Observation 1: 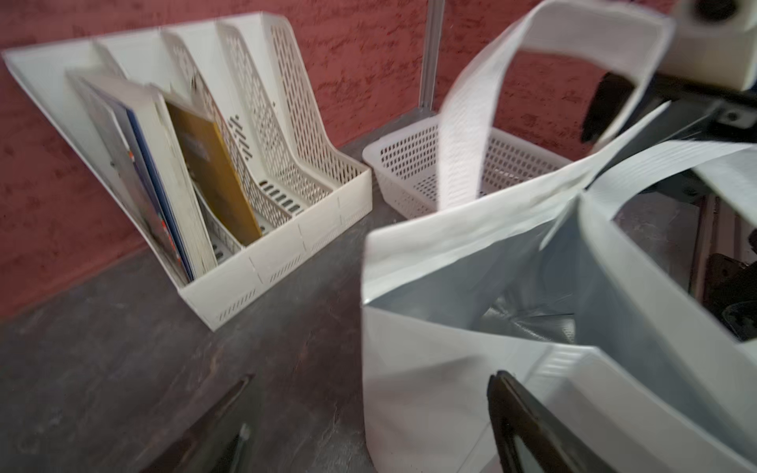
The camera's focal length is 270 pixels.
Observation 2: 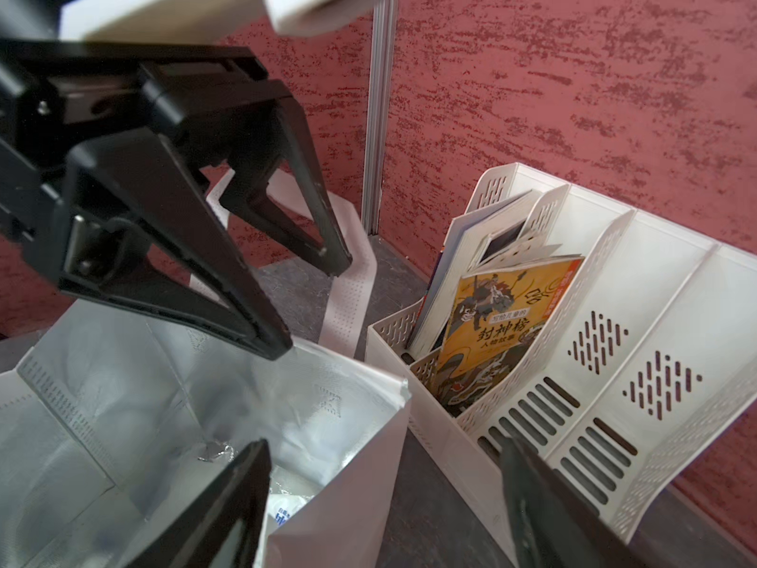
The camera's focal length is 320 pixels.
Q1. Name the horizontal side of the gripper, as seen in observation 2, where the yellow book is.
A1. Right.

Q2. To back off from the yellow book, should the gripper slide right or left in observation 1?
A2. Right.

